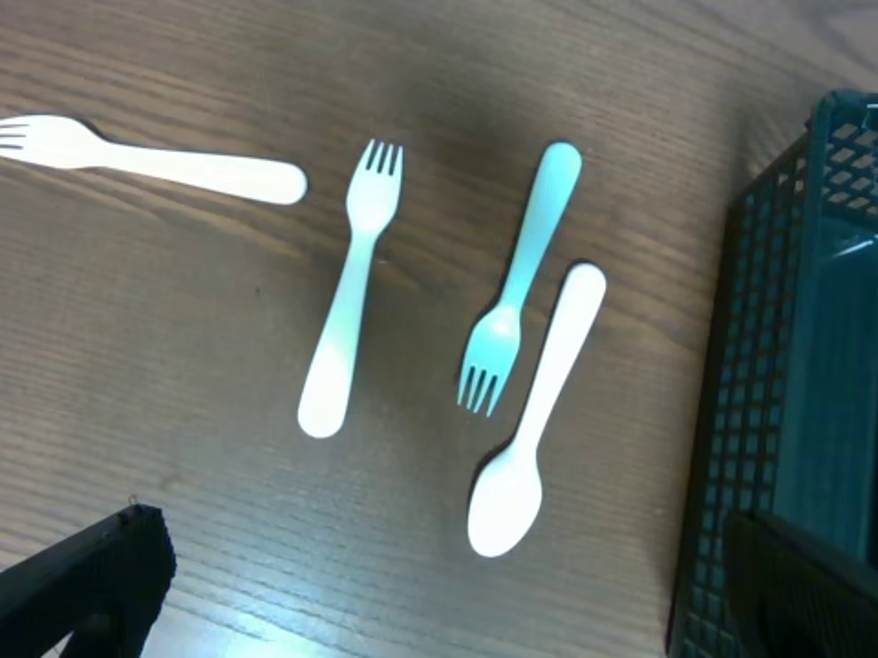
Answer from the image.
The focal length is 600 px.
Side offset from my fingertips to the dark basket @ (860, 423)? A rough figure will do.
right by 9 inches
Tell me how much farther the gripper must advance to line up with the white fork @ (46, 139). A rough figure will do.
9 inches
Give the horizontal offset in the image from the fingertips to the white utensil handle @ (584, 291). A rough figure will do.
right by 3 inches
In a straight line, how far is the white spoon @ (505, 492) from the fingertips? A rough figure will do.
8 inches
Please report the left/right offset of the white fork @ (46, 139) from the gripper. A rough figure will do.
left by 8 inches
